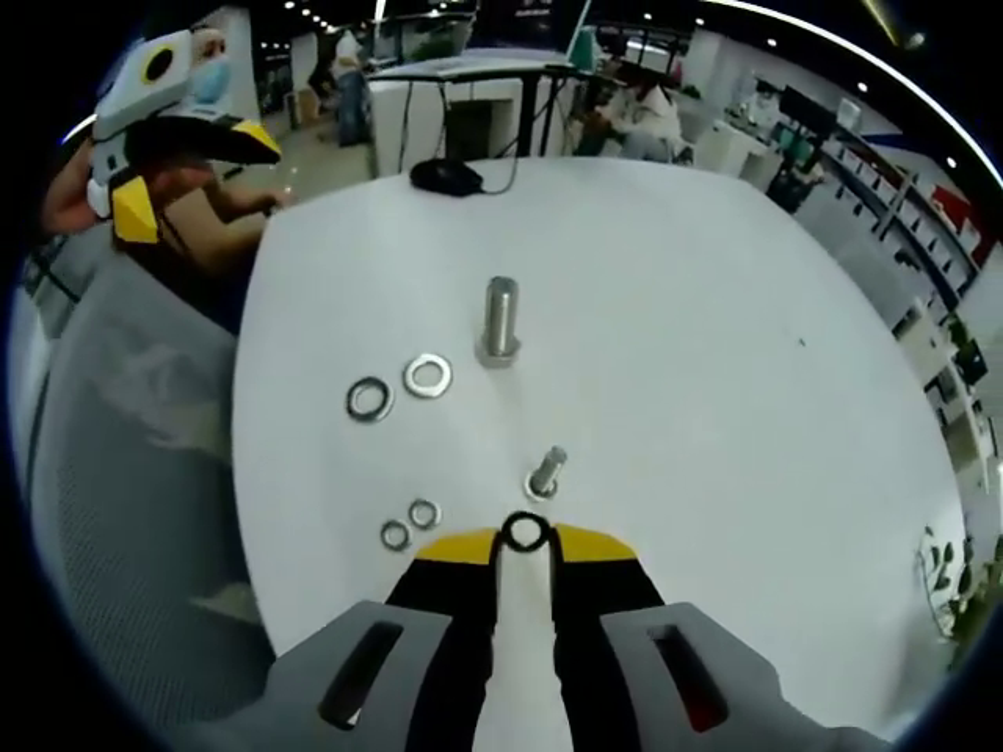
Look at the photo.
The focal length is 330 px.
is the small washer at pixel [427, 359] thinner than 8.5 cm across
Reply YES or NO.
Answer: YES
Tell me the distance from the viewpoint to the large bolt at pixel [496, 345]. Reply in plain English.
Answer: Around 23 cm.
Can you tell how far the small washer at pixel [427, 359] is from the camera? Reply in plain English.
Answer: Around 24 cm.
